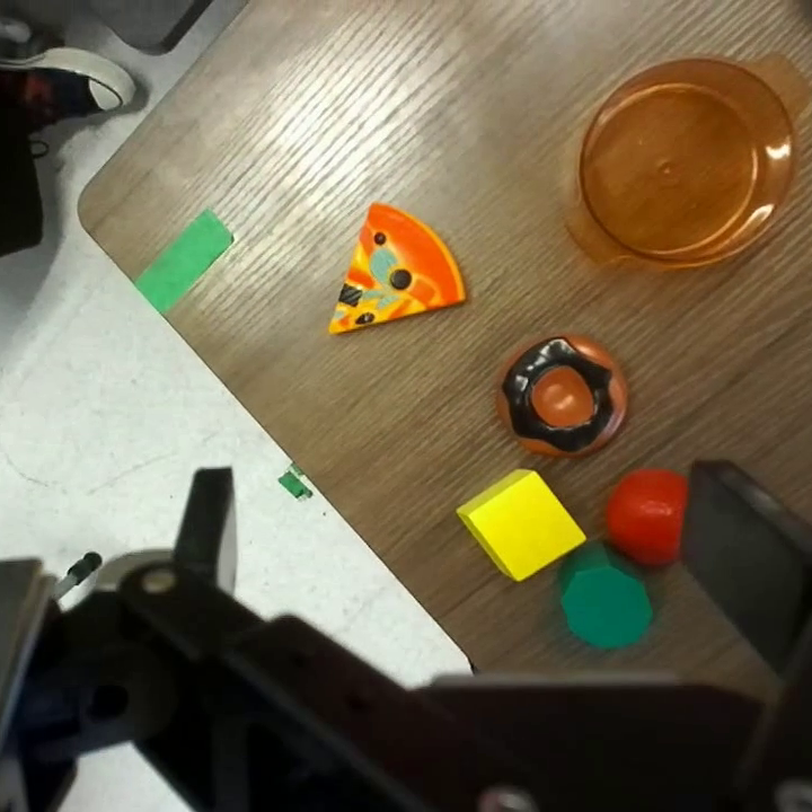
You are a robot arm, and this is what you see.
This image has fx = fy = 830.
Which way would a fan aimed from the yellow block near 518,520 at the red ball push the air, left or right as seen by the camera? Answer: Right
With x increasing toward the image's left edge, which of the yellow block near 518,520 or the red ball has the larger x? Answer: The yellow block
